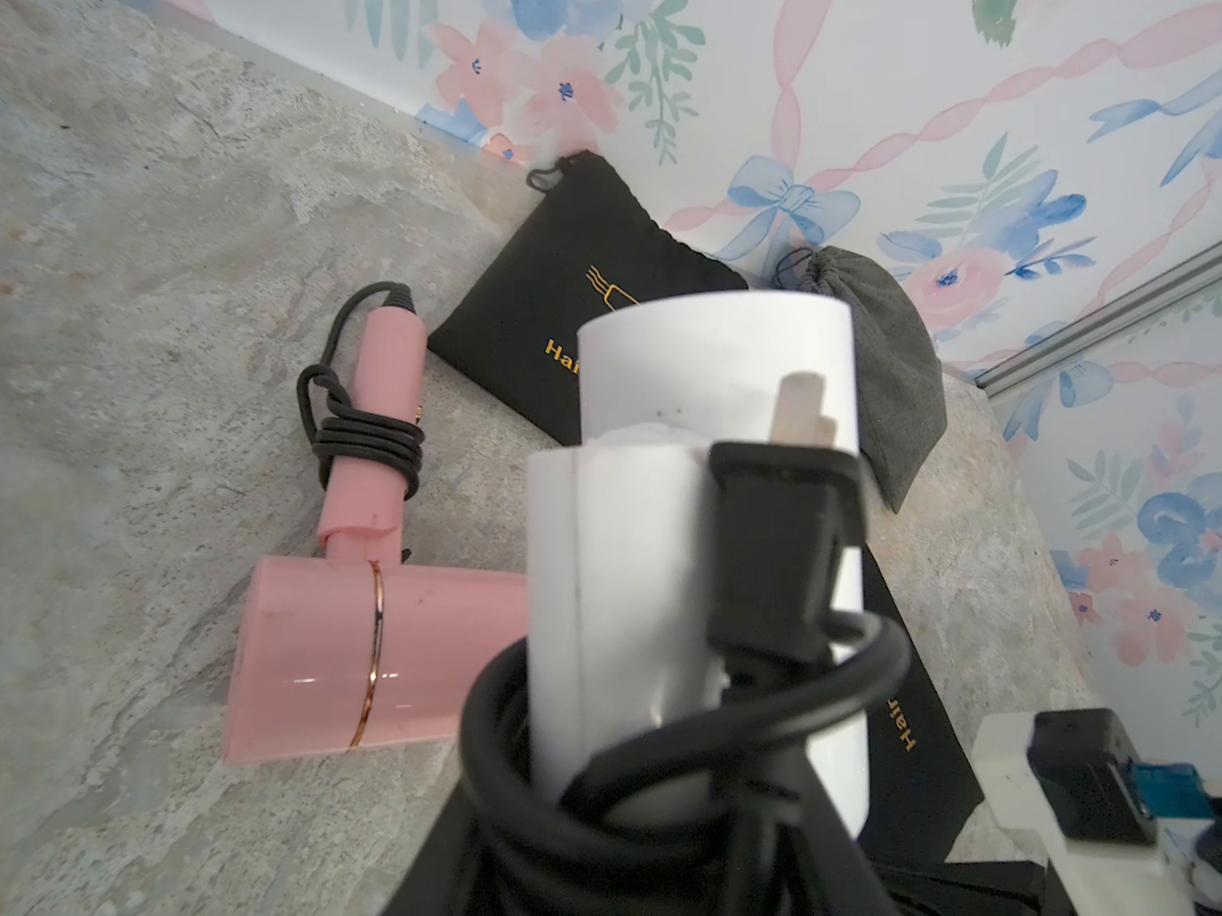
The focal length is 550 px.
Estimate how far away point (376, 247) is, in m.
0.34
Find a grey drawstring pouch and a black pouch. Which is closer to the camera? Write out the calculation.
Grey drawstring pouch: pixel (900, 396), depth: about 49.3 cm
Black pouch: pixel (587, 261), depth: about 42.4 cm
Comparison: 42.4 < 49.3
Answer: black pouch
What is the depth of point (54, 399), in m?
0.23
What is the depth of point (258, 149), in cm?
32.4
